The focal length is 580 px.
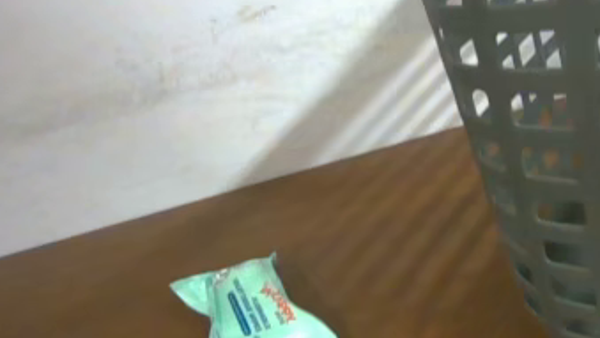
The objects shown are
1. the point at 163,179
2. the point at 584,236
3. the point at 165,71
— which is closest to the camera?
the point at 584,236

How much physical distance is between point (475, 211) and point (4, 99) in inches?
18.46

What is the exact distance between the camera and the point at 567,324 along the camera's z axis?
0.849 ft

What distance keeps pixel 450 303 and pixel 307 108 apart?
0.306 m

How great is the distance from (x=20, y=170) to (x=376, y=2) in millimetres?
406

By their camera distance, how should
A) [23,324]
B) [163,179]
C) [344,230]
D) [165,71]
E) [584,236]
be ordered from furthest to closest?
[163,179] > [165,71] > [23,324] > [344,230] > [584,236]

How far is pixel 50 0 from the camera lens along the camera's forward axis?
582 millimetres

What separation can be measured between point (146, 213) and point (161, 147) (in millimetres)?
82

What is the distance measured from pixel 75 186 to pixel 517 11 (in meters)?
0.574

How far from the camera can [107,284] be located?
1.818ft

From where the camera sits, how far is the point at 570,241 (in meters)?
0.219

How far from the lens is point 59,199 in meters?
0.663

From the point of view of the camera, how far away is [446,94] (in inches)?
23.88

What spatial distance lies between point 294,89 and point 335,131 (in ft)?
0.205

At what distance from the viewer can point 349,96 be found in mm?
611

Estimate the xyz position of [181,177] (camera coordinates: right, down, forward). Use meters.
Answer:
(-0.125, 0.011, 0.652)

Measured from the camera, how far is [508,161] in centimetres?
21.1

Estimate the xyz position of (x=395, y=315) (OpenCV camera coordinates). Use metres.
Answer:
(0.064, 0.099, 0.376)

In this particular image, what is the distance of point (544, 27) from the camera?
6.69 inches

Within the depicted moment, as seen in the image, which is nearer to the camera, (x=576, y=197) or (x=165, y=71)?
(x=576, y=197)

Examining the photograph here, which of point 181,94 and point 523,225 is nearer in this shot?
point 523,225

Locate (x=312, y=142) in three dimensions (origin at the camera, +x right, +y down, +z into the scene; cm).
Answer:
(1.5, -2.8, 63.3)
